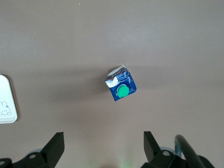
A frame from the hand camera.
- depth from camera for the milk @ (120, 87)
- 14.3 inches
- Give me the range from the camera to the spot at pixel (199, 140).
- 24.6 inches
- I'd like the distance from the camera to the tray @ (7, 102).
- 22.8 inches
